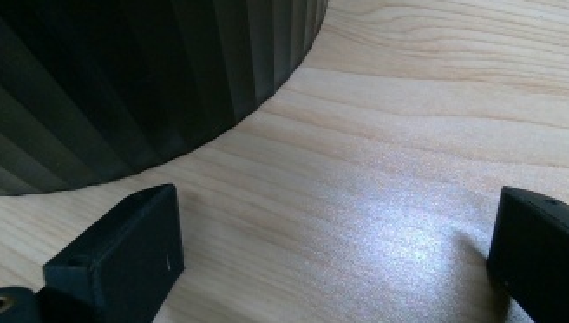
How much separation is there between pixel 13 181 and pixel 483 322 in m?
0.127

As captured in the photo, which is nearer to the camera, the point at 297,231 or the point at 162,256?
the point at 162,256

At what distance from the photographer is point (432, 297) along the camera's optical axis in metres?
0.093

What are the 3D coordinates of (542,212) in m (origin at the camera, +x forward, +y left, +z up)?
(0.070, -0.050, -0.010)

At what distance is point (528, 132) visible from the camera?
11.8 cm

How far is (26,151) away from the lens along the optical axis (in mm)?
92

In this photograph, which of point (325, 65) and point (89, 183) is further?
point (325, 65)

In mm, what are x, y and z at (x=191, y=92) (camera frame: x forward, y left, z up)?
(97, 23, 17)

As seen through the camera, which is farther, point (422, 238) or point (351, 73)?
point (351, 73)

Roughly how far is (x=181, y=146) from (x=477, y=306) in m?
0.091

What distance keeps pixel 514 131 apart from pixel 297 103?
0.232 feet

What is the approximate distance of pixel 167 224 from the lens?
81mm

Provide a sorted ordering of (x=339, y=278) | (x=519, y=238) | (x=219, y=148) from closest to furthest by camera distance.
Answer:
(x=519, y=238) → (x=339, y=278) → (x=219, y=148)

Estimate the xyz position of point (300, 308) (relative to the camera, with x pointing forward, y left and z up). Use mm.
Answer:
(93, -4, -37)

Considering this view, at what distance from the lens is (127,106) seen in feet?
0.294

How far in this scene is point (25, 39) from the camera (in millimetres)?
68

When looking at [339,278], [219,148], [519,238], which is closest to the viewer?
[519,238]

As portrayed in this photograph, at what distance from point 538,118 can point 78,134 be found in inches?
5.32

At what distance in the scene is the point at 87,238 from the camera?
0.213 feet

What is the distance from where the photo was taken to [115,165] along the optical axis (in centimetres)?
10.6

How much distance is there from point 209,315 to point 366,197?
5.3 cm

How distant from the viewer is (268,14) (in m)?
0.098
